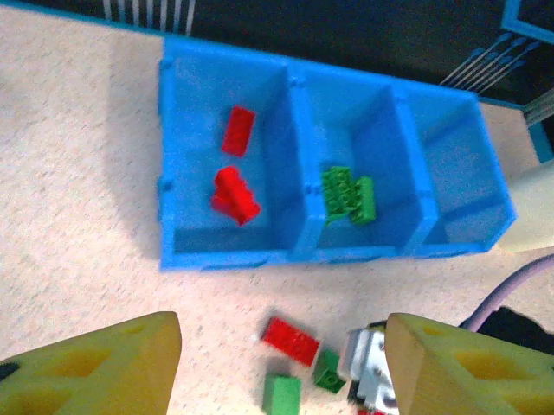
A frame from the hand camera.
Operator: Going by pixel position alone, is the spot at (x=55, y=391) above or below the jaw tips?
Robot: below
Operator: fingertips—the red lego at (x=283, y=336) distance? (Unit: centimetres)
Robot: ~31.8 centimetres
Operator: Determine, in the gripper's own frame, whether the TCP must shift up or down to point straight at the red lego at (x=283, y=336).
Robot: down
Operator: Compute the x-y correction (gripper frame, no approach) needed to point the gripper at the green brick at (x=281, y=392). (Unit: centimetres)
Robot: right by 0.1 centimetres; down by 26.6 centimetres
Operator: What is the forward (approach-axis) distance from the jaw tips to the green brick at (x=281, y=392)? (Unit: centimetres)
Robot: ~16.0 centimetres
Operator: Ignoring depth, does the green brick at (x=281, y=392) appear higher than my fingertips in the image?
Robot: no
